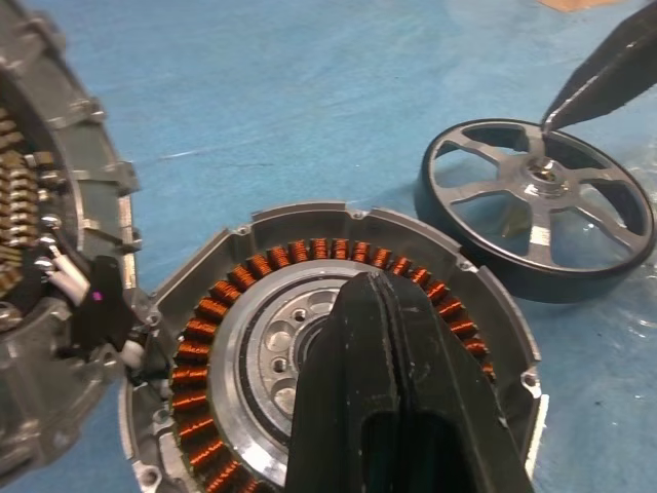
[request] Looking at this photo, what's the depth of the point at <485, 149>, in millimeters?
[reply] about 157 millimetres
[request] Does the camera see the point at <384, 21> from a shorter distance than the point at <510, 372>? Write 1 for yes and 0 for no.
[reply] 0
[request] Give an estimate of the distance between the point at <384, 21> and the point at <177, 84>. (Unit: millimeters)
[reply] about 164 millimetres
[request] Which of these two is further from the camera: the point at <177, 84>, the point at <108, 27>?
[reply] the point at <108, 27>
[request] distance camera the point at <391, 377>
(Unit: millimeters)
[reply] about 61 millimetres
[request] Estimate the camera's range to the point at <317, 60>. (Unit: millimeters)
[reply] about 254 millimetres
